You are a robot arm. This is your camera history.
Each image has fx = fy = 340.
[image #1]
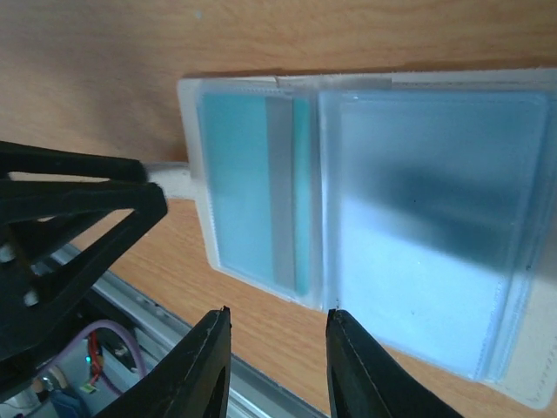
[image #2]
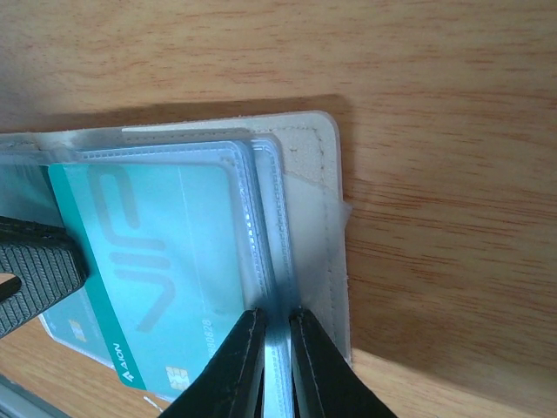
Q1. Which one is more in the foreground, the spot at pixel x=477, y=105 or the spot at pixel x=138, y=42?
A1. The spot at pixel x=477, y=105

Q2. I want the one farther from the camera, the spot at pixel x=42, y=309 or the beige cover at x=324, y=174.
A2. The spot at pixel x=42, y=309

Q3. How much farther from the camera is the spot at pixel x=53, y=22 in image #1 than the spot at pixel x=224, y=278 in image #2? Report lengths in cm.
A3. 11.6 cm

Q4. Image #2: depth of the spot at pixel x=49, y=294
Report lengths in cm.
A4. Around 10.4 cm

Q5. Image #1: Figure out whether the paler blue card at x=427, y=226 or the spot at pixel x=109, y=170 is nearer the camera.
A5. The paler blue card at x=427, y=226

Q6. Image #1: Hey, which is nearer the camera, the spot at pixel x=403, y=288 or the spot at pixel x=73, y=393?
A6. The spot at pixel x=403, y=288

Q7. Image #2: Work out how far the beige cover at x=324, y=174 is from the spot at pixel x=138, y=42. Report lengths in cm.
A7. Around 6.1 cm

